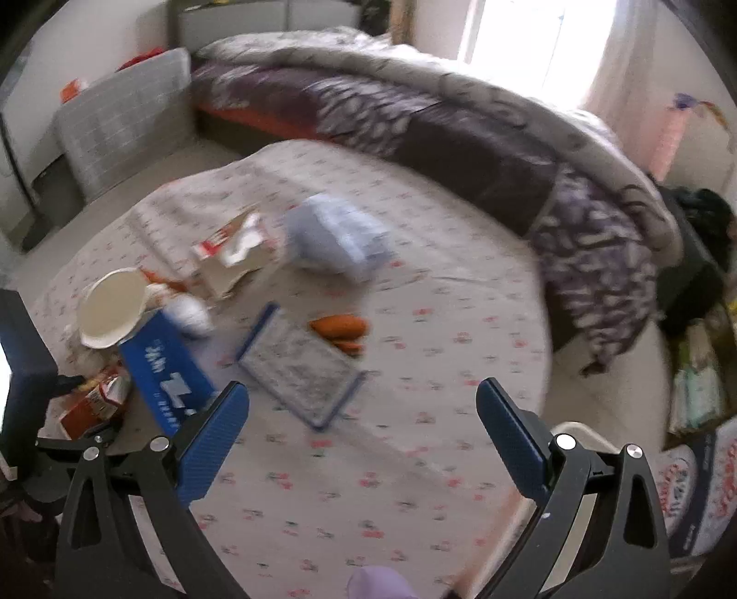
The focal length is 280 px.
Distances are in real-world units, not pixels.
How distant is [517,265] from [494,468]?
0.806ft

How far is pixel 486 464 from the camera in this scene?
188 mm

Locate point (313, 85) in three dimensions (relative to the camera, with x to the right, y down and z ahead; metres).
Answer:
(-0.114, -0.513, 0.507)

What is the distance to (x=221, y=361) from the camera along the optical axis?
0.728 feet

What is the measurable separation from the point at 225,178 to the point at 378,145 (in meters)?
0.280

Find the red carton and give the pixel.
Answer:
[99, 396]

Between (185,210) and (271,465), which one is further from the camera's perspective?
(185,210)

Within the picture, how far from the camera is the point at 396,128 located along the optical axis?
432mm

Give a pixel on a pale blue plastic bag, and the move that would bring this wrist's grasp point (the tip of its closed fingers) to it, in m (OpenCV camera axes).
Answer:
[336, 240], offset (-0.021, -0.088, 0.090)

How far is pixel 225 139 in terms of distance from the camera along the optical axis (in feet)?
3.015

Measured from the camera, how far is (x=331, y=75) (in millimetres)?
550

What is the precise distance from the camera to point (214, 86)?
2.314 feet

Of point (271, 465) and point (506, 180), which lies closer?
point (271, 465)

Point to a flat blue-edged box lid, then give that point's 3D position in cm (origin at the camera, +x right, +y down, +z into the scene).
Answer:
(300, 373), at (-4.5, 4.9, 19.8)

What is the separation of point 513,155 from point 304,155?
0.338 metres

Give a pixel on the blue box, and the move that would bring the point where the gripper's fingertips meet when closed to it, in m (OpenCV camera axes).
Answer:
[166,373], offset (-0.148, 0.014, 0.042)

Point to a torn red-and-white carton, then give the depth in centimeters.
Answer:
(235, 258), 24.6 centimeters

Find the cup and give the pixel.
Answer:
(111,309)

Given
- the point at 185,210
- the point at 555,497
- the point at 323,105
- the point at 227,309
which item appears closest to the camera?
the point at 555,497

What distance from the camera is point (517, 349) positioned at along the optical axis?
0.252m

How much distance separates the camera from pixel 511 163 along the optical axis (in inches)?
13.72

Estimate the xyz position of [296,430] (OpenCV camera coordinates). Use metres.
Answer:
(-0.051, 0.095, 0.199)

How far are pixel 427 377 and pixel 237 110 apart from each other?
952 mm
